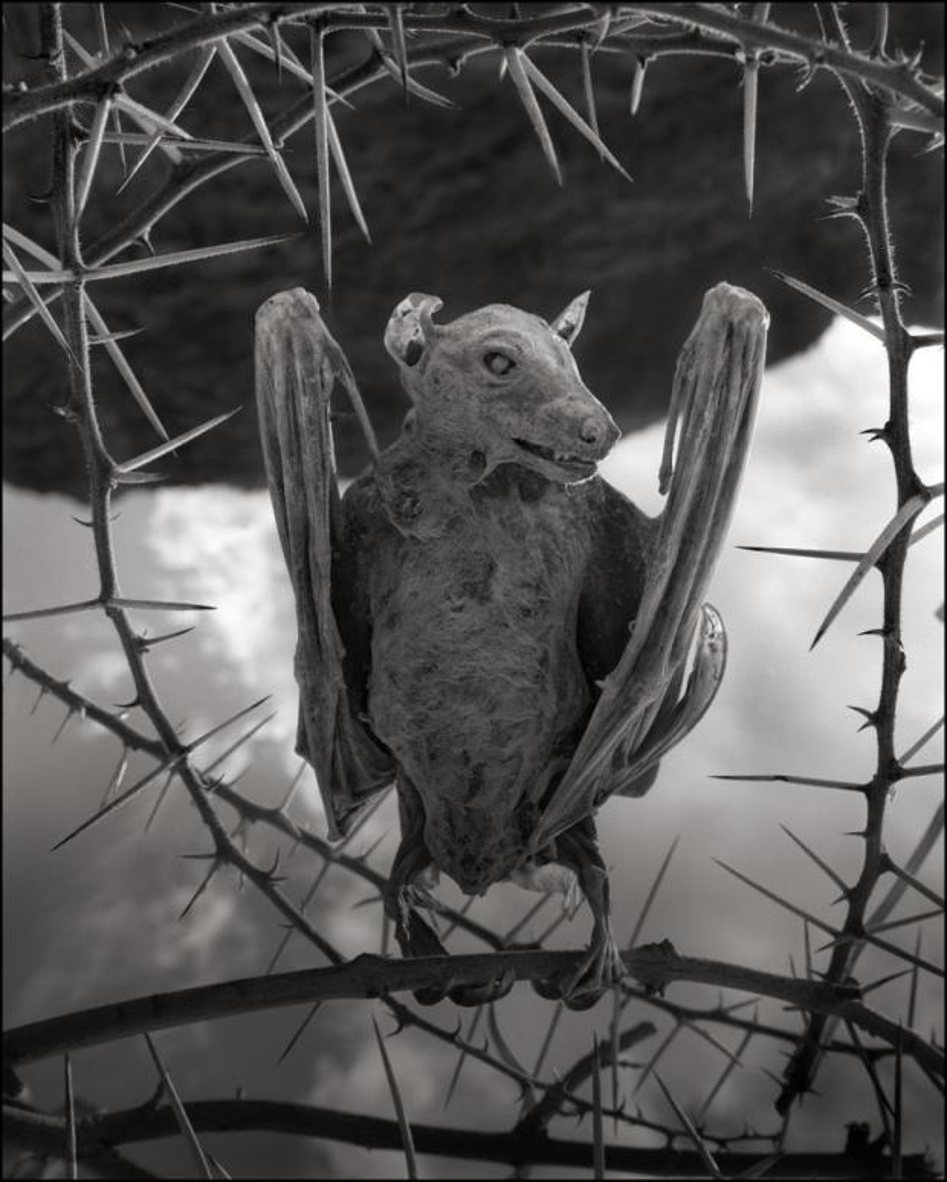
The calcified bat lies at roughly 36.0cm from the camera.
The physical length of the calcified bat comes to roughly 12.5cm.
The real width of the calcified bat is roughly 7.5cm.
